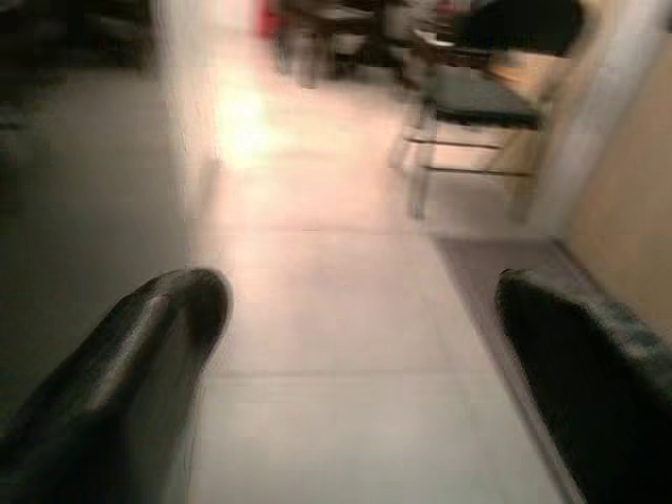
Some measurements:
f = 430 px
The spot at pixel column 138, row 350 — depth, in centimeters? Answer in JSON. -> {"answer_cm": 6.5}
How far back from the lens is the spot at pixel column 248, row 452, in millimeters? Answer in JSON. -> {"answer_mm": 816}
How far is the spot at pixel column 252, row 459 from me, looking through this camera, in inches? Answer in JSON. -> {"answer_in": 31.8}
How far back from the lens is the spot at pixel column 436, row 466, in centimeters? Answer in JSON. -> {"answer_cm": 82.5}
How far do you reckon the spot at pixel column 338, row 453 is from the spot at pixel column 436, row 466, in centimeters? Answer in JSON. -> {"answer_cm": 19.2}
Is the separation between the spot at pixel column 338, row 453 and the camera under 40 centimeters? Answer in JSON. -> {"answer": false}
